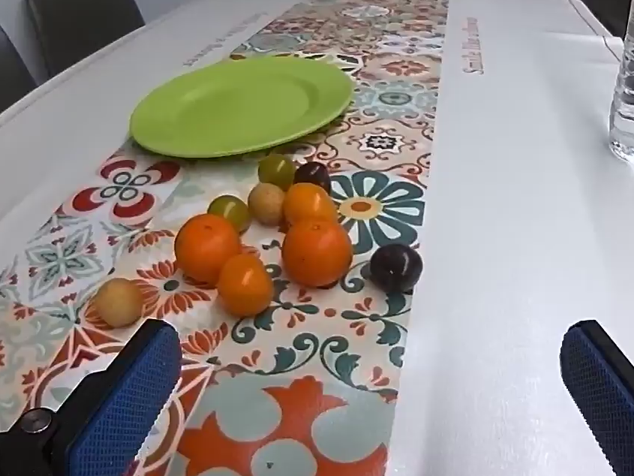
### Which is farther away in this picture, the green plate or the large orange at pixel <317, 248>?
The green plate is the farther one.

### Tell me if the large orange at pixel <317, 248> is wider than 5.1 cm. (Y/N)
N.

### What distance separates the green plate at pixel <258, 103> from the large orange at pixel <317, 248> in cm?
I get 24.9 cm.

